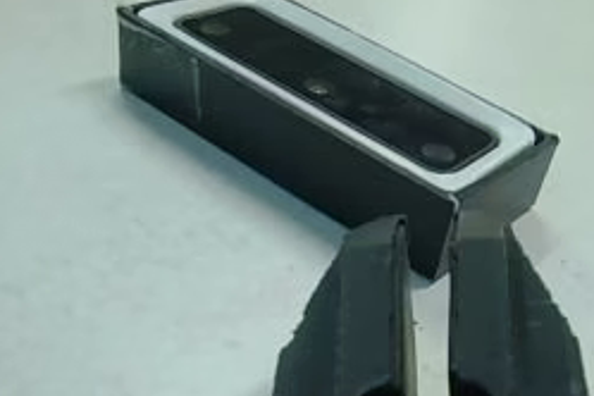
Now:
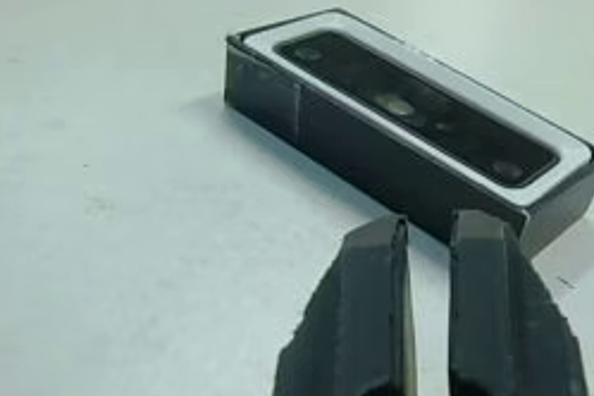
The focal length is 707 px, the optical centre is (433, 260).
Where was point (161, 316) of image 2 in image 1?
[1, 325]
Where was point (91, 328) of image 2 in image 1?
out of view
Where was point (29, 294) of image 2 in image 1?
out of view
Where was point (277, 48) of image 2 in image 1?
[179, 22]
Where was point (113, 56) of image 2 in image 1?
out of view
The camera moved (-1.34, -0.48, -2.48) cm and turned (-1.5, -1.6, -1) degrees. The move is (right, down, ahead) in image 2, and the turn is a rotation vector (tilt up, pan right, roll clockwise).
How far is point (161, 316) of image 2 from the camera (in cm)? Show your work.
In image 1: (1, 325)
Lens distortion: small
With the camera's turn undone = (1, 325) rotated by (1.5, 1.6, 1) degrees = (28, 298)
Disparity in x = 28 − 161 = -133 px
Pixels from centre = 28 − 433 = -405 px
Depth = (focal length × move right − pixels from centre × move ahead) ÷ disparity = (707 × (-1.34) − (-405) × (-2.48)) ÷ (-133) = (-947.38 − 1004.4) ÷ (-133) = -1951.78 ÷ (-133) = 14.7 cm
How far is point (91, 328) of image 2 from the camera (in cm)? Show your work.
In image 1: out of view, so can't triangulate
Depth by eye ≈ 14.0 cm
